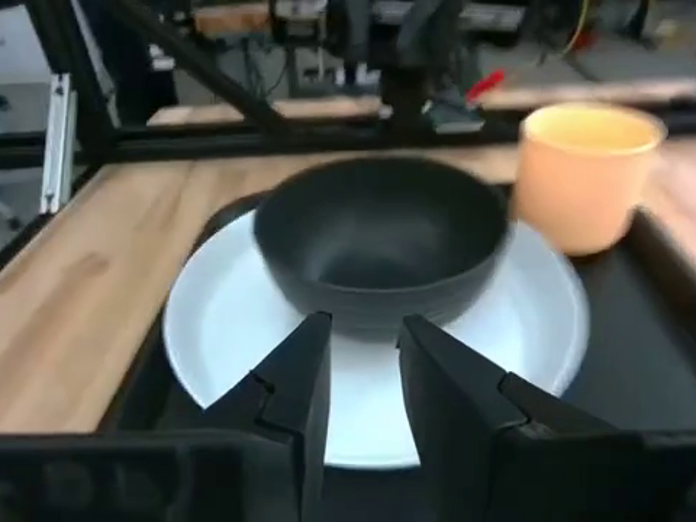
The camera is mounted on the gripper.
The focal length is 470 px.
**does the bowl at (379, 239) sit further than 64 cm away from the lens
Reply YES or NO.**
NO.

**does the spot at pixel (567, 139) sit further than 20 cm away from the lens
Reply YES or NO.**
YES.

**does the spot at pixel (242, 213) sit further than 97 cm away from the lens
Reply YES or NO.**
NO.

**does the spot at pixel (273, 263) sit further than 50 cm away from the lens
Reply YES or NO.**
NO.

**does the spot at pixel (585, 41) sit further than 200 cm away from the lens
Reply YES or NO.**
YES.

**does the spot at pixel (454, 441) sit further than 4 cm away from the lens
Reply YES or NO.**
YES.

